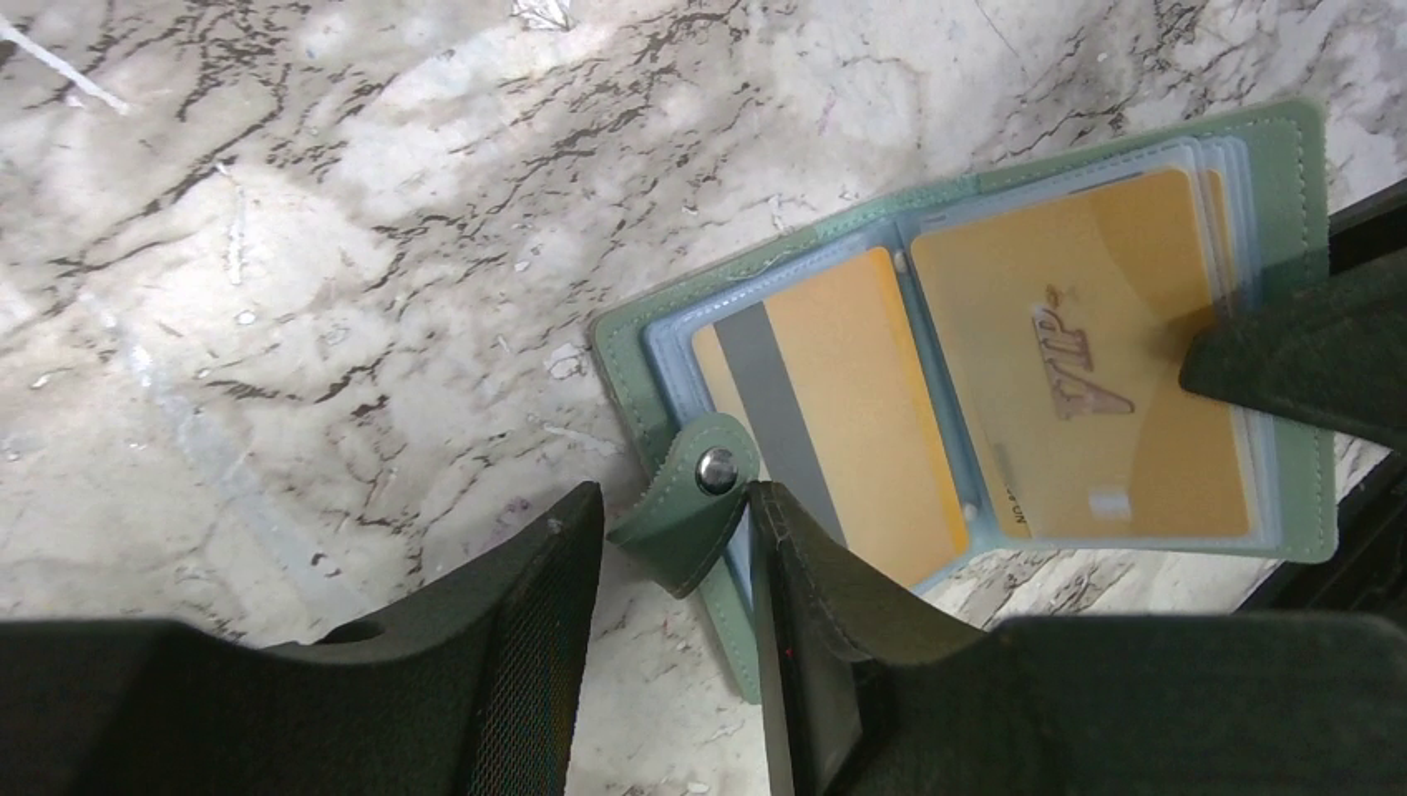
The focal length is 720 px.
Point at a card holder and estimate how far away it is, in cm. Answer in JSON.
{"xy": [735, 340], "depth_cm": 15.8}
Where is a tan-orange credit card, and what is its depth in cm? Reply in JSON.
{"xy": [1067, 286], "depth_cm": 15.1}
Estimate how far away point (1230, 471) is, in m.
0.15
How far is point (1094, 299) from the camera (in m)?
0.15
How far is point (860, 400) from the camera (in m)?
0.17
